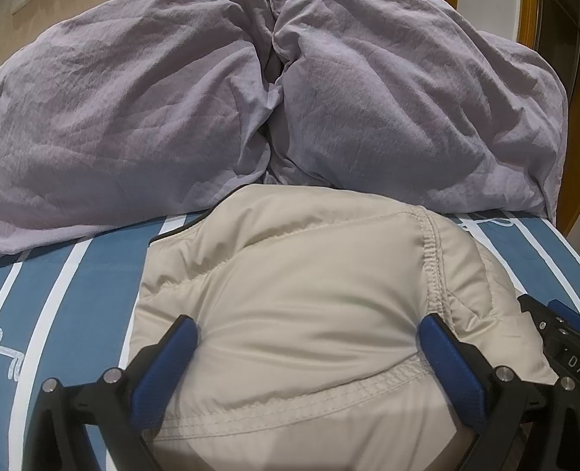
Of the spot at (298,235) and the spot at (428,118), the one with the larger depth is the spot at (428,118).
Of the spot at (492,261) and the spot at (318,177), the one with the larger depth is the spot at (318,177).
Of the spot at (159,352) and the spot at (417,28), the one with the larger depth is the spot at (417,28).
Measured from the camera, the spot at (298,247) is 11.6 cm away.
The 3D distance between the spot at (318,177) and the spot at (159,352) comes to 27.3 cm.
